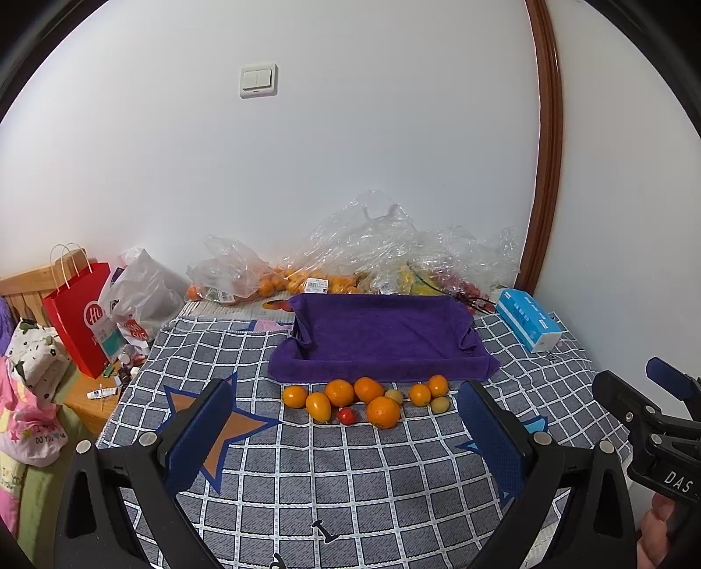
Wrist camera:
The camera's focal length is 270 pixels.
Q1. From where this photo was taken, how far away is the orange star at (239,426), in millimetres? Return JSON.
A1. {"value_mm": 313}

Q2. From where this photo was taken, how far away is the surface at (440,335), in millimetres? Return JSON.
A2. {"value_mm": 499}

Q3. From where this photo was taken, how far away is the surface at (293,493), in millimetres? Return JSON.
A3. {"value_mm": 238}

